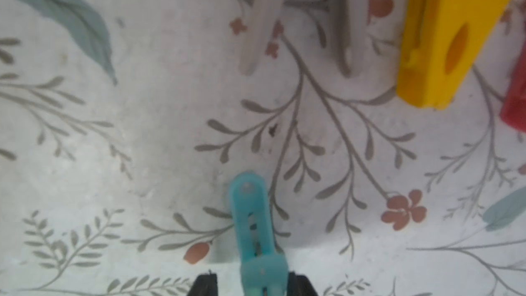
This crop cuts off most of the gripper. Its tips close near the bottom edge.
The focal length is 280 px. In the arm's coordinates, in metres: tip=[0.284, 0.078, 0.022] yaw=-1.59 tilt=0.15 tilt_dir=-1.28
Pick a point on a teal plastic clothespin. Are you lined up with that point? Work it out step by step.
Teal plastic clothespin: pixel (254, 231)
Spot straight below the gripper: (252, 293)
Error right in the picture ≈ 0.002 m
Error up in the picture ≈ 0.017 m
Picture right, in the arm's axes = (cos(yaw), sin(yaw)) = (cos(-1.59), sin(-1.59)) = (-0.019, -1.000)
Picture up, in the arm's axes = (-sin(yaw), cos(yaw)) = (1.000, -0.019)
Move = error right · picture right + error up · picture up = 0.002 · (-0.019, -1.000) + 0.017 · (1.000, -0.019) = (0.017, -0.002) m
New position = tip + move = (0.284, 0.078) + (0.017, -0.002) = (0.301, 0.076) m
Length of the move = √(0.017² + (-0.002)²) = 0.017 m
Lined up (within 0.02 m)? 0.017 < 0.02, so yes
